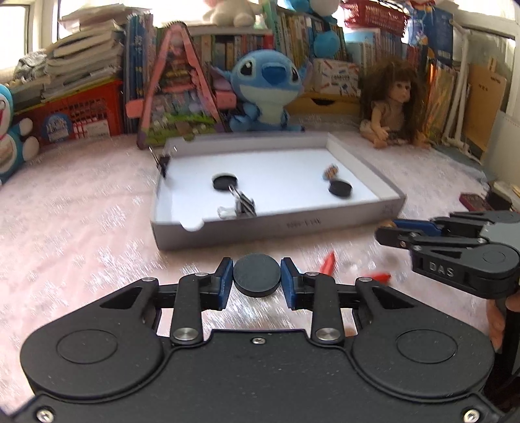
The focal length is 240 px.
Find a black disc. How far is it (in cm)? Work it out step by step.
Pixel: (340, 188)
Edge pixels: (329, 185), (351, 192)
Span in the image = √((351 - 329)² + (192 - 185)²) = 23 px
Actual span ≈ 3.2 cm
Depth = focal length · actual span / span in the image = 240 · 3.2 / 23 = 33.4 cm
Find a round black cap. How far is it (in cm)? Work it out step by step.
Pixel: (223, 181)
Edge pixels: (212, 182), (237, 182)
Span in the image = 237 - 212 = 25 px
Actual span ≈ 3.3 cm
Depth = focal length · actual span / span in the image = 240 · 3.3 / 25 = 31.7 cm
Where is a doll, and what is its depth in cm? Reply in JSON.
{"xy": [390, 93], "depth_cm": 49.8}
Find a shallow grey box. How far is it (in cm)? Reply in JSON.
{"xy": [288, 156], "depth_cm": 41.8}
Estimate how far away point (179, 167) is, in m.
0.36
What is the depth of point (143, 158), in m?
0.40
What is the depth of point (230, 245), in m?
0.24
